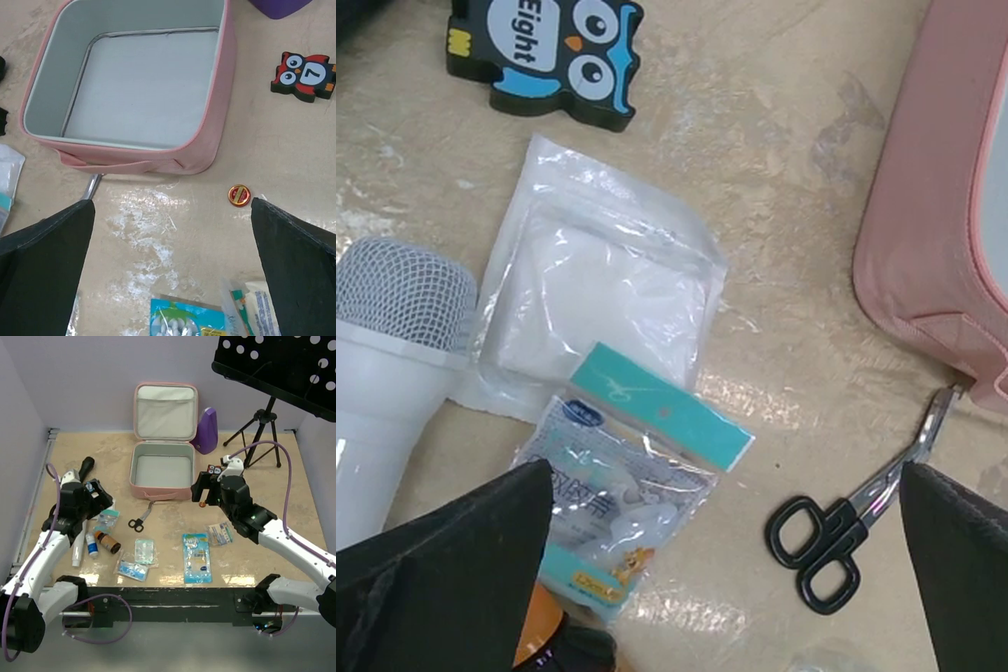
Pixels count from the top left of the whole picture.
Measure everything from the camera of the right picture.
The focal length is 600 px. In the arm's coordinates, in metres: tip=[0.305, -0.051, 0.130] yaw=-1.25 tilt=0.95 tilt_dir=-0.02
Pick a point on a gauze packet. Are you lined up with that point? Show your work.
Gauze packet: at (593, 274)
Spot straight below the gripper: (627, 441)
Offset right in the picture ~ -0.014 m
Offset up in the picture ~ 0.065 m
Picture right, in the arm's axes = (cos(yaw), sin(yaw)) = (cos(-1.25), sin(-1.25)) = (0.315, -0.949)
Picture up, in the arm's axes = (-sin(yaw), cos(yaw)) = (0.949, 0.315)
Move = offset right * picture right + offset up * picture up = -0.014 * (0.315, -0.949) + 0.065 * (0.949, 0.315) = (0.057, 0.034) m
New position = tip + move = (0.305, -0.051) + (0.057, 0.034) = (0.362, -0.017) m
Distance to move = sqrt(0.057**2 + 0.034**2) = 0.066 m
Lined up (within 0.02 m)? 0.066 >= 0.02, so no
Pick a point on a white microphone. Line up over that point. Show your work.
White microphone: at (357, 383)
Spot straight below the gripper: (627, 441)
Offset right in the picture ~ -0.088 m
Offset up in the picture ~ 0.022 m
Picture right, in the arm's axes = (cos(yaw), sin(yaw)) = (cos(-1.25), sin(-1.25)) = (0.315, -0.949)
Picture up, in the arm's axes = (-sin(yaw), cos(yaw)) = (0.949, 0.315)
Move = offset right * picture right + offset up * picture up = -0.088 * (0.315, -0.949) + 0.022 * (0.949, 0.315) = (-0.007, 0.090) m
New position = tip + move = (0.305, -0.051) + (-0.007, 0.090) = (0.298, 0.039) m
Distance to move = sqrt((-0.007)**2 + 0.090**2) = 0.090 m
Lined up before the move (within 0.02 m)? 0.090 >= 0.02, so no
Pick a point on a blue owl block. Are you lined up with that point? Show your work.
Blue owl block: at (549, 46)
Spot straight below the gripper: (627, 441)
Offset right in the picture ~ -0.033 m
Offset up in the picture ~ 0.149 m
Picture right, in the arm's axes = (cos(yaw), sin(yaw)) = (cos(-1.25), sin(-1.25)) = (0.315, -0.949)
Picture up, in the arm's axes = (-sin(yaw), cos(yaw)) = (0.949, 0.315)
Move = offset right * picture right + offset up * picture up = -0.033 * (0.315, -0.949) + 0.149 * (0.949, 0.315) = (0.131, 0.078) m
New position = tip + move = (0.305, -0.051) + (0.131, 0.078) = (0.436, 0.027) m
Distance to move = sqrt(0.131**2 + 0.078**2) = 0.152 m
Lined up (within 0.02 m)? 0.152 >= 0.02, so no
